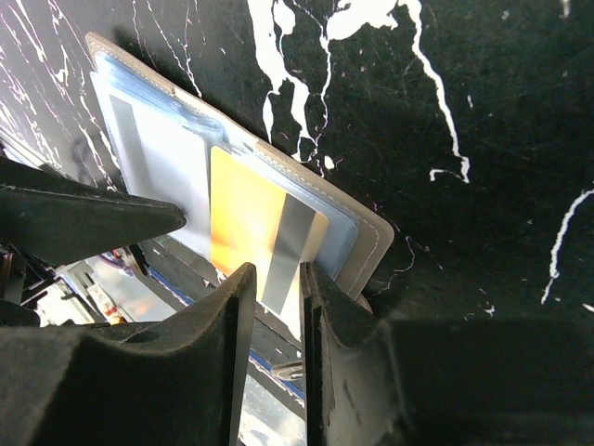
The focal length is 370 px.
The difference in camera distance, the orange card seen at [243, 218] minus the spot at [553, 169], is eight centimetres.
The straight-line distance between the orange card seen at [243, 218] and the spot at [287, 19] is eight centimetres.
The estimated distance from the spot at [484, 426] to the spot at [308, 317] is eight centimetres.
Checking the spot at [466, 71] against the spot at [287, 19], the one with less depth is the spot at [466, 71].
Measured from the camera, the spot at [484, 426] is three centimetres away.
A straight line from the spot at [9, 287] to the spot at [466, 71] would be twenty centimetres long.
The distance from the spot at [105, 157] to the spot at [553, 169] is twenty-seven centimetres.
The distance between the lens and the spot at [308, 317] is eleven centimetres.
